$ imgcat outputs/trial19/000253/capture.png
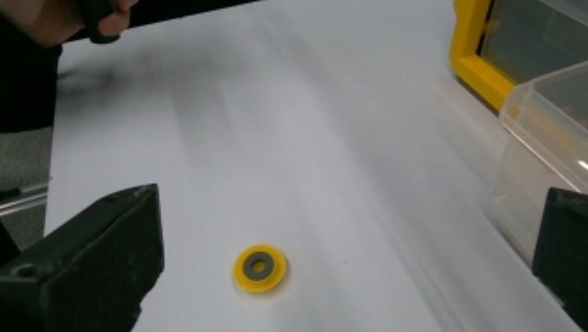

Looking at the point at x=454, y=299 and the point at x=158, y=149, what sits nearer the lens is the point at x=454, y=299.
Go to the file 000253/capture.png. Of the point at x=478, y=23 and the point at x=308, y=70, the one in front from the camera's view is the point at x=478, y=23.
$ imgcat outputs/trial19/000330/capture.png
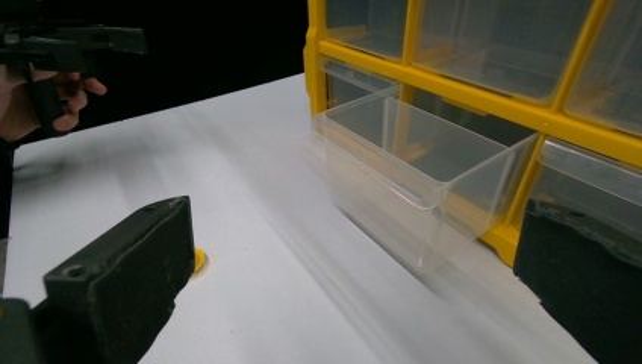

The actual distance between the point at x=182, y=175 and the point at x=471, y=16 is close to 323 mm.
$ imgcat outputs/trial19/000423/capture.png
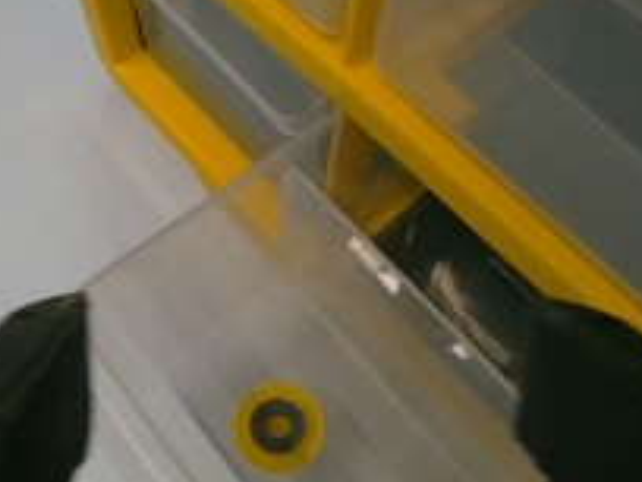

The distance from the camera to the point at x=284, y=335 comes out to 262 mm.
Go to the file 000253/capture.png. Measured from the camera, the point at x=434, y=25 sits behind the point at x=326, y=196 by 135 mm.
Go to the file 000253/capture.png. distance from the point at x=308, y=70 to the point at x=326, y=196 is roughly 149 mm
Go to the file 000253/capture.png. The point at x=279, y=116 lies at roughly 315 mm from the camera.
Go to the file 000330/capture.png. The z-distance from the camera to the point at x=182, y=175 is 379 mm.
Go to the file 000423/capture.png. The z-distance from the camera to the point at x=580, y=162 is 140 mm.
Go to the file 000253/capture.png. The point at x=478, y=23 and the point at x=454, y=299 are 208 mm apart.
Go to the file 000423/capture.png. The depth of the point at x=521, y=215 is 159 mm.
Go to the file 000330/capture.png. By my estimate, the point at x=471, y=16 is 222 mm from the camera.
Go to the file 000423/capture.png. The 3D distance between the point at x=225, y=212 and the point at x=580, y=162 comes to 85 mm.
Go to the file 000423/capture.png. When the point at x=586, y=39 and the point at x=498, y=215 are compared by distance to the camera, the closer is the point at x=586, y=39.
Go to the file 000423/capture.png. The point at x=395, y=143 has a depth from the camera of 174 mm.
